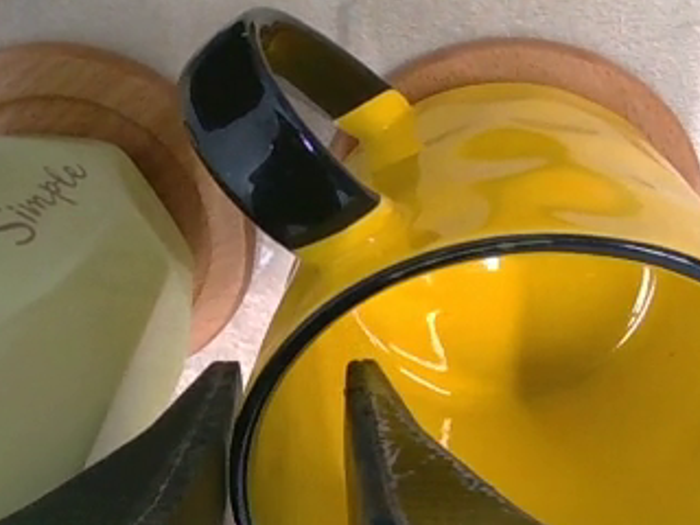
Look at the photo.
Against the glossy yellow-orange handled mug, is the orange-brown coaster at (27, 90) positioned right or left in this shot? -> left
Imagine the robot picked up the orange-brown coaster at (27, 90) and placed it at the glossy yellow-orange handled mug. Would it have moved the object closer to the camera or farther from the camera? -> closer
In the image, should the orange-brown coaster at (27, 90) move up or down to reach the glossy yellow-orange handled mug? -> down
